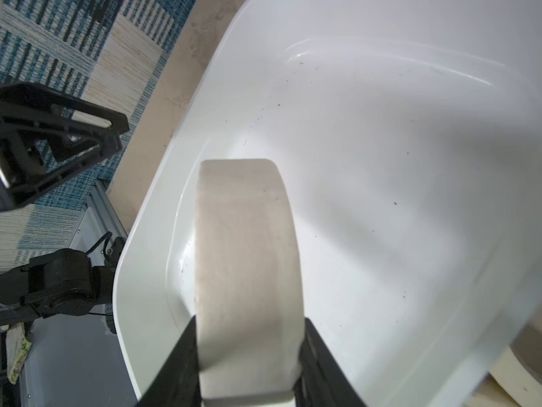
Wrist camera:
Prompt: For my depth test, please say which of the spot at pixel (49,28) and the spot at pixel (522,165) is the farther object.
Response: the spot at pixel (49,28)

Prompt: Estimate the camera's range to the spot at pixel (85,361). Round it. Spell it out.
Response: eighteen inches

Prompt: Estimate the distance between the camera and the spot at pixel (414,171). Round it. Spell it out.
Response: nine inches

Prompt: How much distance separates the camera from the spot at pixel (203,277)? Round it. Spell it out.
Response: three inches

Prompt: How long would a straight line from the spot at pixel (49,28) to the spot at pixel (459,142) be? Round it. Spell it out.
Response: twenty-seven inches

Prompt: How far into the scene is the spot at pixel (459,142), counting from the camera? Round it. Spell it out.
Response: nine inches

